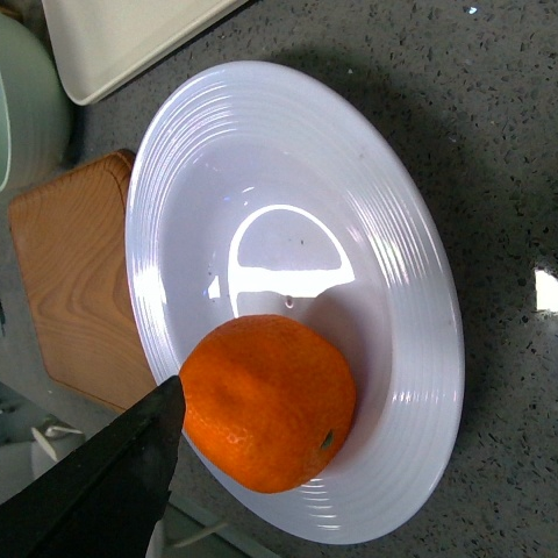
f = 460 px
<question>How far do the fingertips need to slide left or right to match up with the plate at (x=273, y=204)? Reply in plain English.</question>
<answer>The left/right gap between the gripper fingers and the plate at (x=273, y=204) measures 3 centimeters left.</answer>
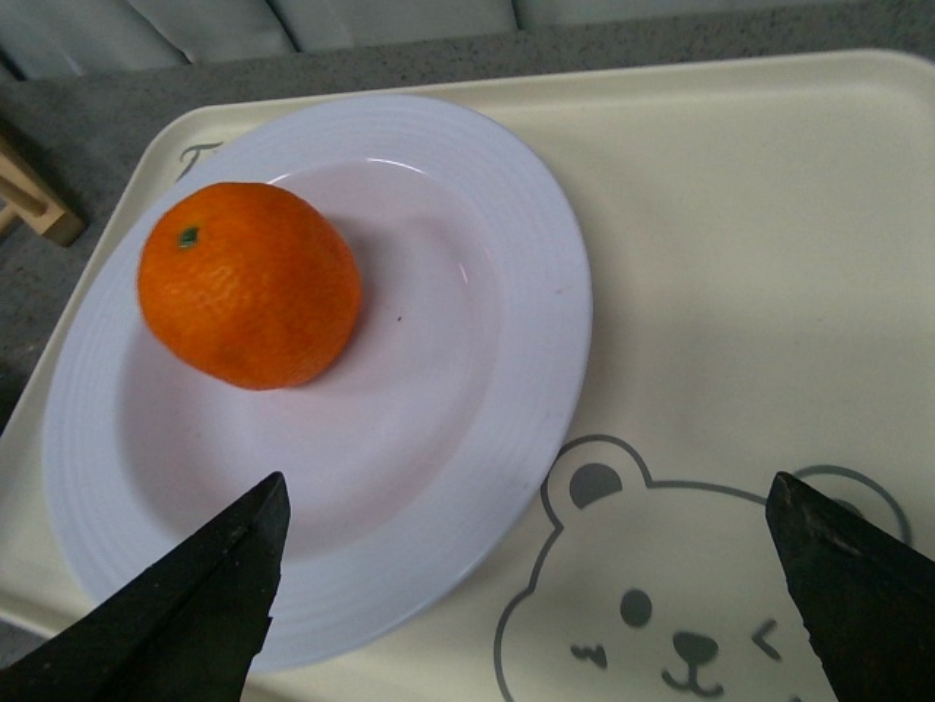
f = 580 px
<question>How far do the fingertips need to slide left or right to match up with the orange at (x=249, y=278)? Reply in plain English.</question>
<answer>The left/right gap between the gripper fingers and the orange at (x=249, y=278) measures 8 centimeters left.</answer>
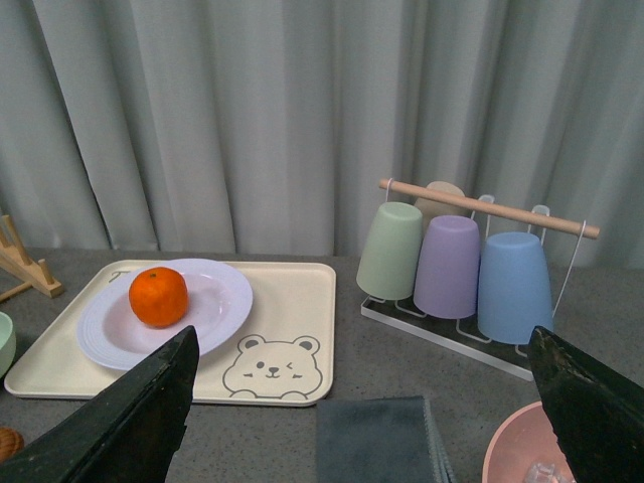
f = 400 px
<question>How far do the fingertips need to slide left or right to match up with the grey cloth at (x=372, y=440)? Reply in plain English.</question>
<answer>The left/right gap between the gripper fingers and the grey cloth at (x=372, y=440) measures 4 centimeters right.</answer>
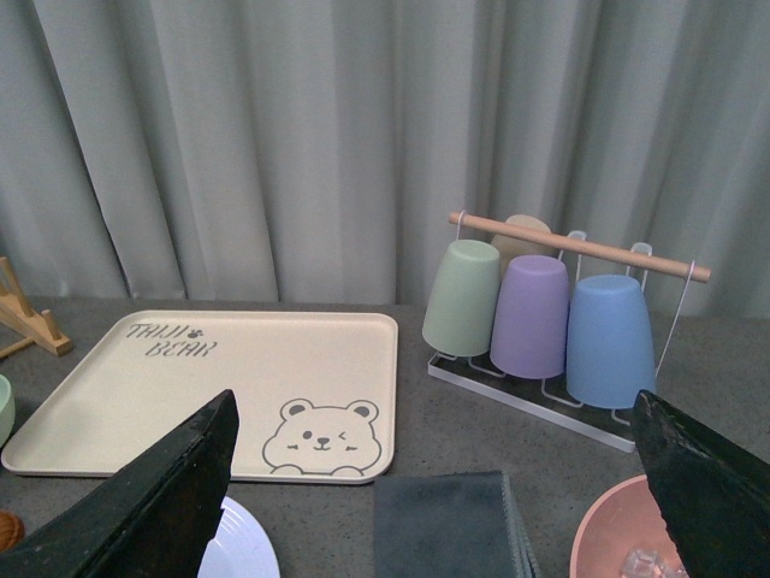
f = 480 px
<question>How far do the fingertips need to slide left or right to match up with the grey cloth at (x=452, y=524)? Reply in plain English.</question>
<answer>The left/right gap between the gripper fingers and the grey cloth at (x=452, y=524) measures 5 centimeters right.</answer>
